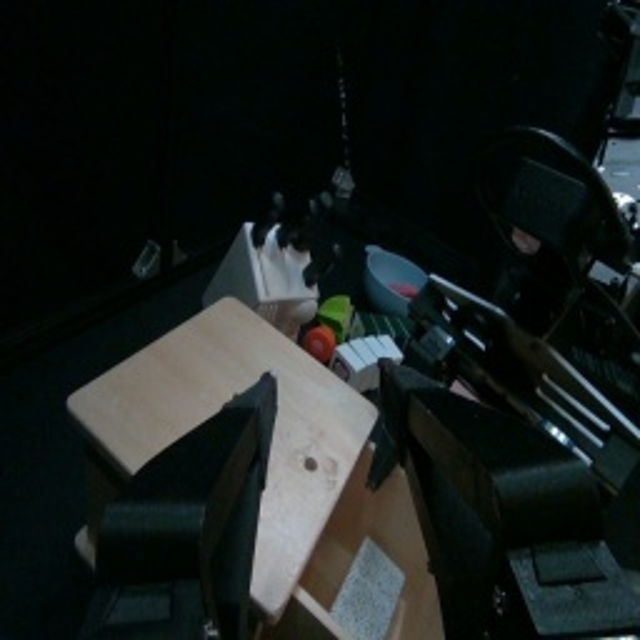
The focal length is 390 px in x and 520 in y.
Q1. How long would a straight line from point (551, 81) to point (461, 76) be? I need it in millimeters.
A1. Just about 145 millimeters.

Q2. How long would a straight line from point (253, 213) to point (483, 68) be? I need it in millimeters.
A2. Just about 448 millimeters.

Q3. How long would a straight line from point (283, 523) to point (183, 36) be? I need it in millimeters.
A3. Just about 364 millimeters.

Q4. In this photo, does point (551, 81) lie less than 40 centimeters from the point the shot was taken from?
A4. No

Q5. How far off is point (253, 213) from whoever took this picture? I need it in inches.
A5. 23.6 inches from the camera.

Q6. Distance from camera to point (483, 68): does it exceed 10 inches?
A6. Yes

